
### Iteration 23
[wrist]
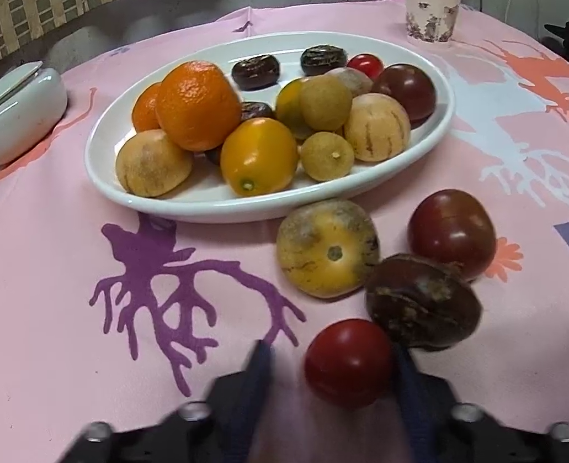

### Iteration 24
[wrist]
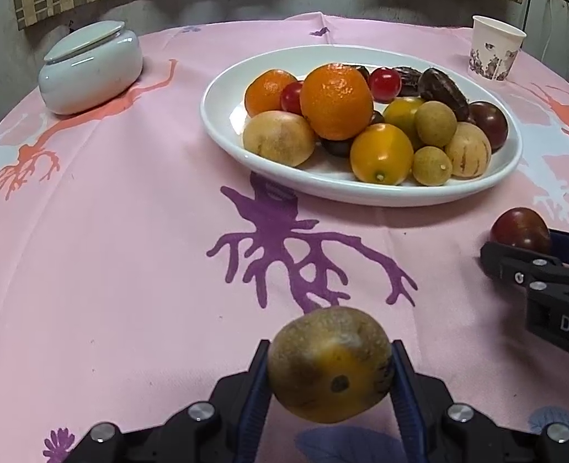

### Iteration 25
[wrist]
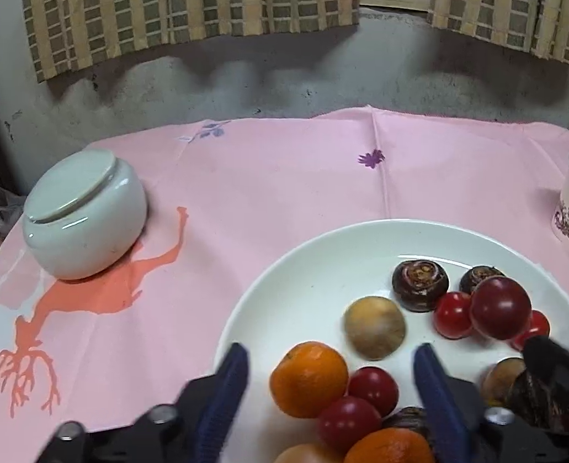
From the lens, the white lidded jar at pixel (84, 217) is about 10 in away.
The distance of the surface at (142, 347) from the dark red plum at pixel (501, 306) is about 10 in.
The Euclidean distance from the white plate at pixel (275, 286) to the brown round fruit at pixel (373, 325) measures 3 in.
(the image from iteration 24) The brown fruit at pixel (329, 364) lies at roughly 4 in from the camera.
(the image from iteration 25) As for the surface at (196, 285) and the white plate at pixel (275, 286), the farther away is the surface at (196, 285).
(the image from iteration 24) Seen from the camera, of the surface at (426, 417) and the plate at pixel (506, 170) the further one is the plate at pixel (506, 170).
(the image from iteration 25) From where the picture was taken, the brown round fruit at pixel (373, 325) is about 8 in away.
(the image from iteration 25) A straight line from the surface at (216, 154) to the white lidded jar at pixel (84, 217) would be 7 in long.
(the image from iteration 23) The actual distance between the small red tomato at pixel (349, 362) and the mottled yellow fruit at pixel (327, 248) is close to 2 in.
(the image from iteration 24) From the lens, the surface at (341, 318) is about 4 in away.
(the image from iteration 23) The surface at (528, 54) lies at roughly 12 in from the camera.
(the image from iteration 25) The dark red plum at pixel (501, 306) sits 6 in from the camera.
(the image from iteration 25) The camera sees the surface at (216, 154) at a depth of 16 in.
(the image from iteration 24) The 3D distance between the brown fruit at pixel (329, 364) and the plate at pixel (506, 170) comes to 7 in.
